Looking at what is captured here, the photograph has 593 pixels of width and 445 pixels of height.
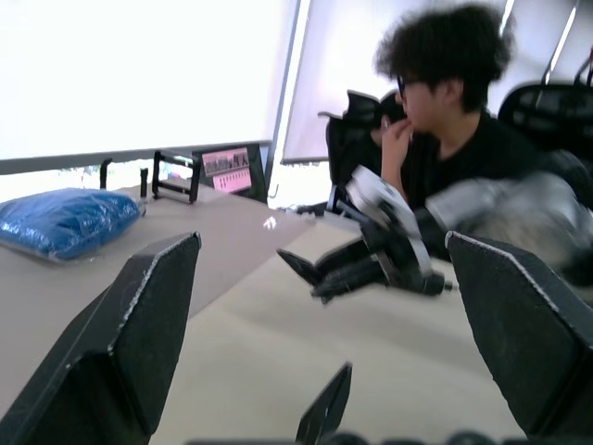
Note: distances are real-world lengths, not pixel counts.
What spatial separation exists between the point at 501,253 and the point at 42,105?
0.909 m

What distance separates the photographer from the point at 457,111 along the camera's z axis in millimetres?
850

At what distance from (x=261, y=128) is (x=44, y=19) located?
0.881m

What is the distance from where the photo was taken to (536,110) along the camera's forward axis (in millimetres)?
1002

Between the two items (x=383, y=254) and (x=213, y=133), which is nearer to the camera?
(x=383, y=254)

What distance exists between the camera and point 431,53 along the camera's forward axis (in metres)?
0.774

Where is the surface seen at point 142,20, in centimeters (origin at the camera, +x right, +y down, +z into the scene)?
(-39.7, -51.6, 92.8)

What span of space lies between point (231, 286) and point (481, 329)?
425mm

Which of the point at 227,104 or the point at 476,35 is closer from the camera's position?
the point at 476,35

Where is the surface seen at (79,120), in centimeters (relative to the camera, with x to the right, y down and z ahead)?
(-49.4, -22.9, 82.1)

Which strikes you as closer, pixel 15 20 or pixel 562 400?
pixel 562 400

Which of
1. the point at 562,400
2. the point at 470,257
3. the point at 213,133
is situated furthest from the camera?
the point at 213,133

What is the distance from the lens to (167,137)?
3.516 feet

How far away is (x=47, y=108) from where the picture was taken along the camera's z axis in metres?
0.754

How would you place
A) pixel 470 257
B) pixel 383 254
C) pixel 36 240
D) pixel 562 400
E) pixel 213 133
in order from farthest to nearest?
pixel 213 133 → pixel 36 240 → pixel 383 254 → pixel 470 257 → pixel 562 400

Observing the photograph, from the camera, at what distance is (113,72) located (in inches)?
34.76

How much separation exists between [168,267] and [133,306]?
0.59 inches

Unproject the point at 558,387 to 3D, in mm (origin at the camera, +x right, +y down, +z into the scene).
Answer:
(45, 29, 62)

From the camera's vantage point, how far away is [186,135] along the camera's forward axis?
1.143 meters

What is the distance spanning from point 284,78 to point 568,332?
5.466 feet

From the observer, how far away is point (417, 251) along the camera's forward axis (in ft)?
1.067

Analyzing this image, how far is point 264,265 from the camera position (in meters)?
0.563

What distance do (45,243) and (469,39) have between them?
0.835 m
